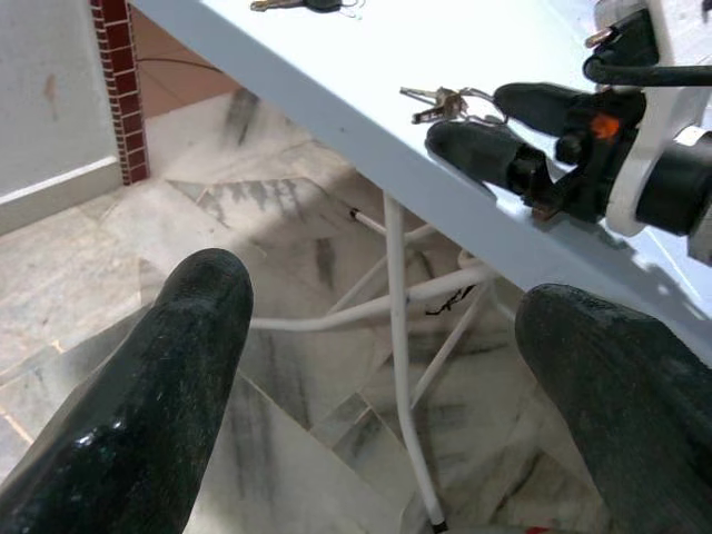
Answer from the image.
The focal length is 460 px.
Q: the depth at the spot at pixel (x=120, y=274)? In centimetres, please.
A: 93.0 centimetres.
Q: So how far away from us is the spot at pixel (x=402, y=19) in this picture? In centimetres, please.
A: 36.6 centimetres.
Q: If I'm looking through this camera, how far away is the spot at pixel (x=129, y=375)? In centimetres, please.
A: 5.9 centimetres.
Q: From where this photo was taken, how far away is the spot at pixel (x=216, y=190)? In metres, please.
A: 1.125 metres.
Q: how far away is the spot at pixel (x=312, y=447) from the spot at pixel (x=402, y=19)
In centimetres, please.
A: 72.9 centimetres.
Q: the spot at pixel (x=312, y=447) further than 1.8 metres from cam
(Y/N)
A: N.
